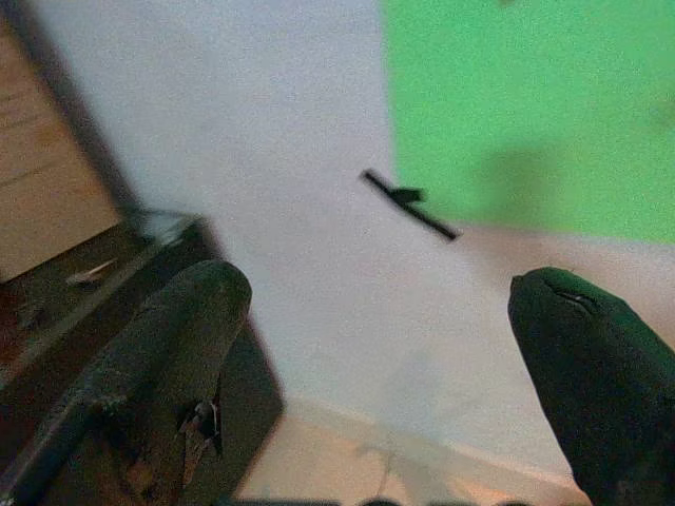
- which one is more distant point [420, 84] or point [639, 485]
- Point [420, 84]
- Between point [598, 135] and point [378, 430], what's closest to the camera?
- Point [598, 135]
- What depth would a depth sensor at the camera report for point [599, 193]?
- About 36.4cm
